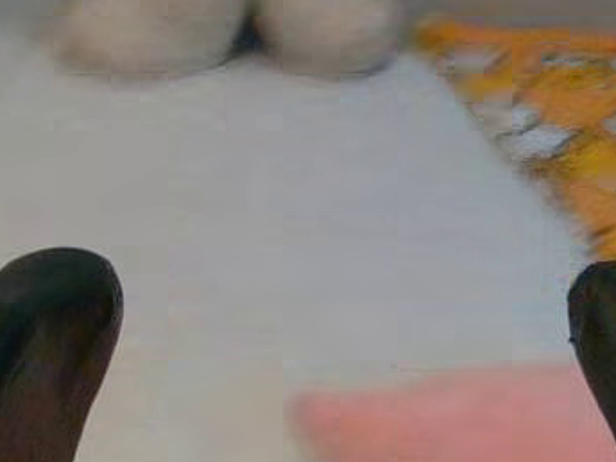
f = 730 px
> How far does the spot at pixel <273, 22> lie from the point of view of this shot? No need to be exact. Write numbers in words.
thirty-nine inches
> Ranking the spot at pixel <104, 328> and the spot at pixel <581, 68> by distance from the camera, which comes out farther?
the spot at pixel <581, 68>
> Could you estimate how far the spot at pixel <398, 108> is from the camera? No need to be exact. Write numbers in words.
thirty-six inches
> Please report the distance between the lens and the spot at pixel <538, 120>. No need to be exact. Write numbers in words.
thirty-five inches
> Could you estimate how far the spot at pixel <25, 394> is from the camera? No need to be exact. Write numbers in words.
three inches
